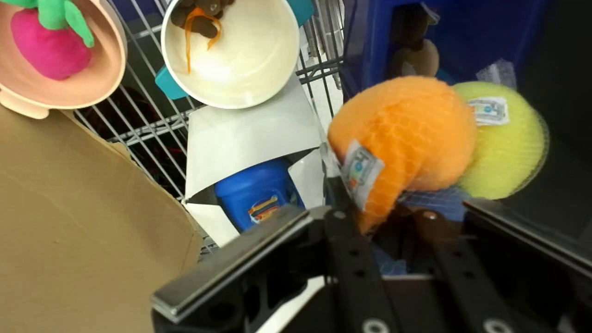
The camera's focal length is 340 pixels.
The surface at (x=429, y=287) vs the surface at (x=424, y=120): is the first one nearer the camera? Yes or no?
Yes
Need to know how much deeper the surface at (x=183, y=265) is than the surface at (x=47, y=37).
201 millimeters
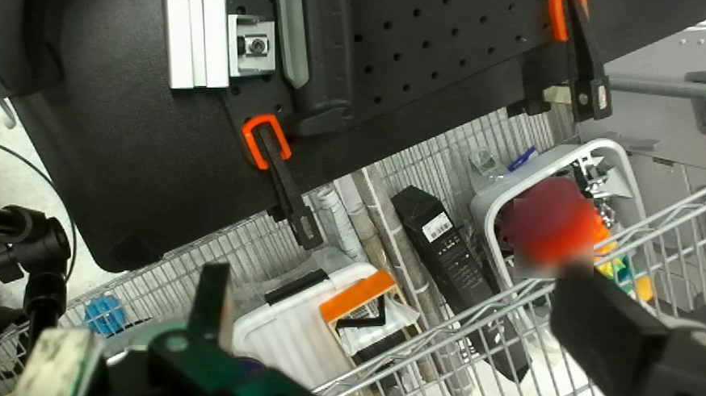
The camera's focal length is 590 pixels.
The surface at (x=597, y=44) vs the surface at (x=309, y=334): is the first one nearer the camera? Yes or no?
Yes
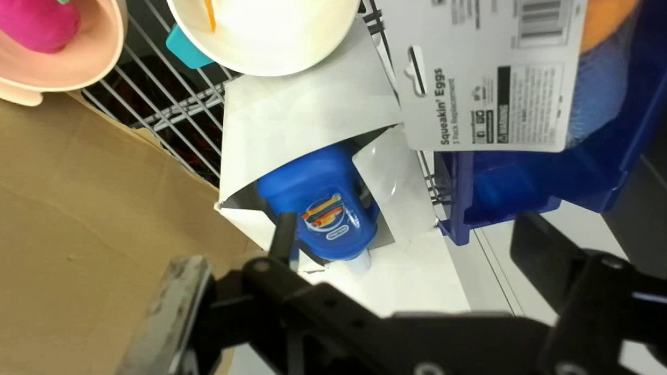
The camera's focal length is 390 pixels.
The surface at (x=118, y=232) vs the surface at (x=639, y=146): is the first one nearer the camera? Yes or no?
No
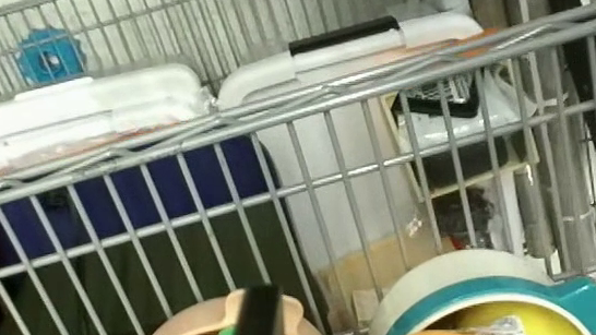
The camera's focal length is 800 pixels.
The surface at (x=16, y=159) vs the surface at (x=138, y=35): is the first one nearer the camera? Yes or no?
Yes
